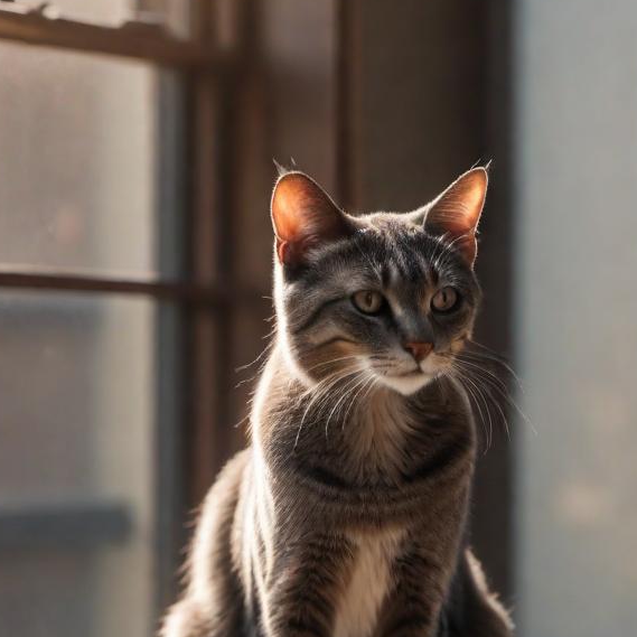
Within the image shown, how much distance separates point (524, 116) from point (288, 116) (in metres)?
0.47

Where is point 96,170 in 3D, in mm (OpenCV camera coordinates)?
(-336, -224, 2423)

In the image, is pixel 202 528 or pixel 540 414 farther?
pixel 540 414

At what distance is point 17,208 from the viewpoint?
2.32m

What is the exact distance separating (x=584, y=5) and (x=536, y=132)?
0.23 metres

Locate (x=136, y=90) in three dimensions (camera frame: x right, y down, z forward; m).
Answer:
(-0.28, -0.35, 2.47)

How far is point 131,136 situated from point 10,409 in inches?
18.7

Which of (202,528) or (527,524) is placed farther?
(527,524)

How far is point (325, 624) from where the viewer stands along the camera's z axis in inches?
71.0

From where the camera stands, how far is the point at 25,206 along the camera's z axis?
233 cm

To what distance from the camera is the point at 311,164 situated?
8.21 ft

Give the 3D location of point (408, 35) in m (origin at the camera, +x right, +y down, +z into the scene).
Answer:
(0.15, -0.47, 2.62)

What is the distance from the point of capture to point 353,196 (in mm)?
2487

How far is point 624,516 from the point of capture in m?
2.64

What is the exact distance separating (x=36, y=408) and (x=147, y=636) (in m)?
0.41

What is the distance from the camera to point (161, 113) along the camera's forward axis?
8.24 feet

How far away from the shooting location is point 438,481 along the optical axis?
1805mm

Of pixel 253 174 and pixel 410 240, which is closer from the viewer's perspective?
pixel 410 240

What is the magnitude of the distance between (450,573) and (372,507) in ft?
0.46

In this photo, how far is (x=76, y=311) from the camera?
2.37 m

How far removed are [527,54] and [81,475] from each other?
3.55 feet
